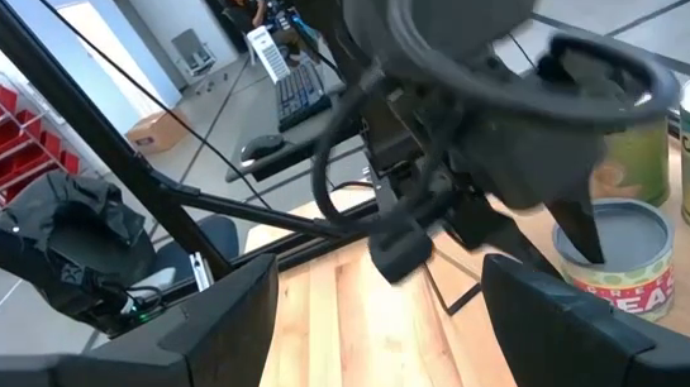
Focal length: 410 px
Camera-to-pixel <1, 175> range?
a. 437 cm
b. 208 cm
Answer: a.
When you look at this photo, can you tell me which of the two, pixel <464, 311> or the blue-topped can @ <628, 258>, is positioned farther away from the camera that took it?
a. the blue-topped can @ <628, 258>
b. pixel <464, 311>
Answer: b.
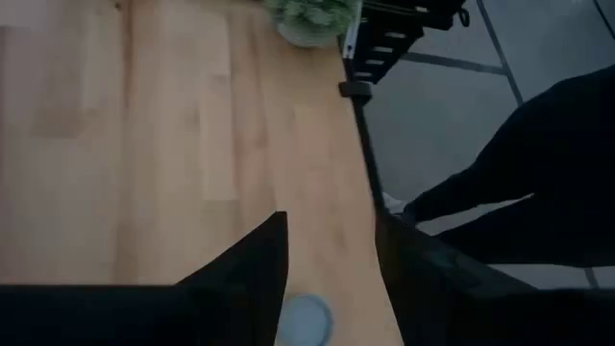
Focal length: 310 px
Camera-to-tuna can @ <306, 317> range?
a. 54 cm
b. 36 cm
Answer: b.
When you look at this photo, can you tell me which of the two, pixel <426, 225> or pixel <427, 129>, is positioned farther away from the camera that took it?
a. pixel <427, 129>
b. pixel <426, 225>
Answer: a.
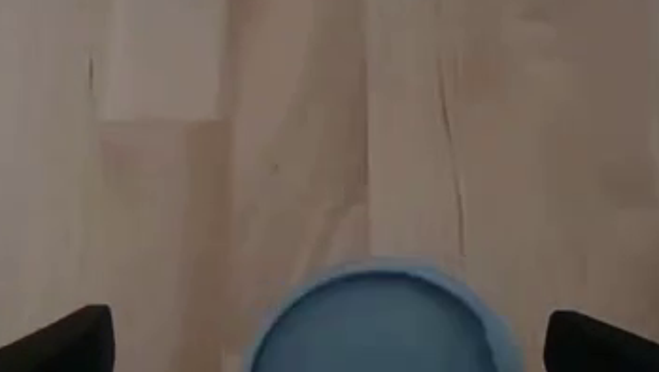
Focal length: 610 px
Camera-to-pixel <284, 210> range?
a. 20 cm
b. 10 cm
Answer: a.
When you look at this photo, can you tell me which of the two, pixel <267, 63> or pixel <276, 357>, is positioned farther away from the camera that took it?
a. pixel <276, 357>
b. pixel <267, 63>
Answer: b.
